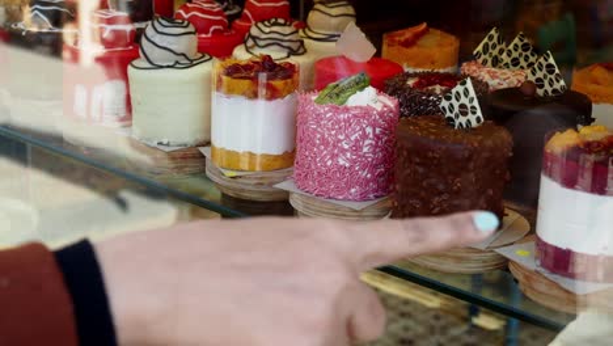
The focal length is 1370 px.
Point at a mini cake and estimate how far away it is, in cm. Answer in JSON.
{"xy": [536, 123], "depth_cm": 93.4}
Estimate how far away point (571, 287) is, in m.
0.85
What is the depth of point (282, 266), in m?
0.68
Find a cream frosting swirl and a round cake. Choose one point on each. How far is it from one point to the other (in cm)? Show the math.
Cream frosting swirl: pixel (169, 46), depth ≈ 105.8 cm
Round cake: pixel (170, 85), depth ≈ 105.6 cm
Offset across the image ≈ 3.0 cm
Depth offset = 105.8 - 105.6 = 0.2 cm
Total distance = √(offset across the image² + depth offset²) = √(3.0² + 0.2²) = 3.0 cm
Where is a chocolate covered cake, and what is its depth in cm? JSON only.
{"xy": [449, 168], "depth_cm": 87.9}
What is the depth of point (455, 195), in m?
0.88
